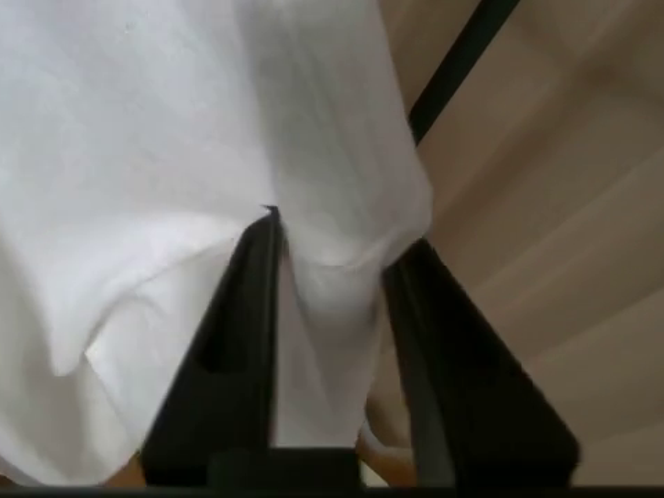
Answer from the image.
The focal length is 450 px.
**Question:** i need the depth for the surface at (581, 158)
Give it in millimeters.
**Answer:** 535 millimeters or so.

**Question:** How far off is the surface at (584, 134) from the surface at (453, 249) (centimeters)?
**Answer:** My estimate is 26.0 centimeters.

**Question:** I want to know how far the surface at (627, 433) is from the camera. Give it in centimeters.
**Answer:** Roughly 75.6 centimeters.

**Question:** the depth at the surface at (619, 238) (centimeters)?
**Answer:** It's 56.6 centimeters away.

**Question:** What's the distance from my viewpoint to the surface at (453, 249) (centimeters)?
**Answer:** 72.5 centimeters from the camera.

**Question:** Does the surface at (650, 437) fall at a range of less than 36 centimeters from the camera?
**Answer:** nope

